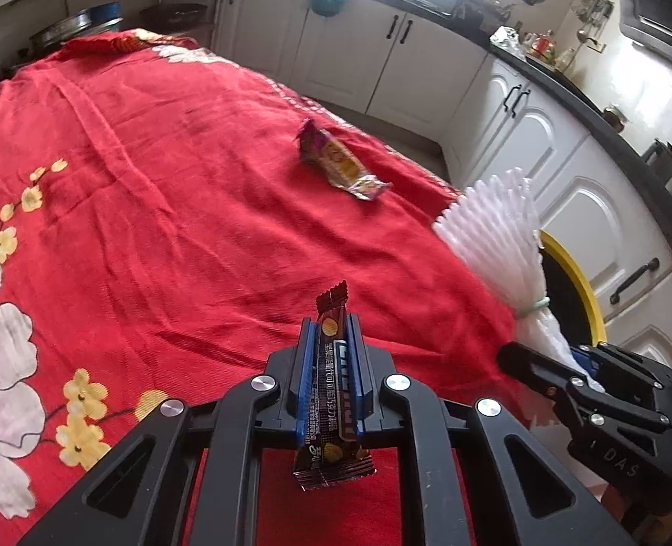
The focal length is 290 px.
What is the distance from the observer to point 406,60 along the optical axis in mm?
1053

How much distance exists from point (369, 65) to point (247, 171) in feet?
4.261

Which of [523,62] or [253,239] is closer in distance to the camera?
[253,239]

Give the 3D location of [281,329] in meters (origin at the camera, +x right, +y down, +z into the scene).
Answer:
(-0.026, 0.027, 0.136)

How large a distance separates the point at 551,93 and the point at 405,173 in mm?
773

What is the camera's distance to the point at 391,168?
23.3 centimetres

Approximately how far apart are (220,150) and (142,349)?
0.466 ft

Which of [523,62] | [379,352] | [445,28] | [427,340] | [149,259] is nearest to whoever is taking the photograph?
[379,352]

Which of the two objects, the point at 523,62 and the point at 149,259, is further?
the point at 523,62

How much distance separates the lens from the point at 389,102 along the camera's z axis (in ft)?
4.118

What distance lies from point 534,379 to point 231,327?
0.149 metres

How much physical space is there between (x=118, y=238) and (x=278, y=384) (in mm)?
122

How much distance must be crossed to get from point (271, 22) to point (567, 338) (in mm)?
1536

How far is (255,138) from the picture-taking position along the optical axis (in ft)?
0.651

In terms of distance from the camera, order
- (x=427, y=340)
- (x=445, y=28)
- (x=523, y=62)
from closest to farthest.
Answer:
(x=427, y=340), (x=523, y=62), (x=445, y=28)

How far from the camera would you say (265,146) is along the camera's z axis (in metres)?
0.198

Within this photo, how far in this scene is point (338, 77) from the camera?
1.178 metres

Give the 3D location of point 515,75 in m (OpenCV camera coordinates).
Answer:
(0.671, -0.709, 0.742)

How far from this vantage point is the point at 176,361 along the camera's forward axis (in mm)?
111

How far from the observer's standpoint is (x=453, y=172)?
46.77 inches

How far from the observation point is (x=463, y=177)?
1.087 m

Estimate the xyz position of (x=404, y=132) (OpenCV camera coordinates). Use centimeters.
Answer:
(36.0, -72.6, 137.9)

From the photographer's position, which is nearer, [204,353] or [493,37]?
[204,353]
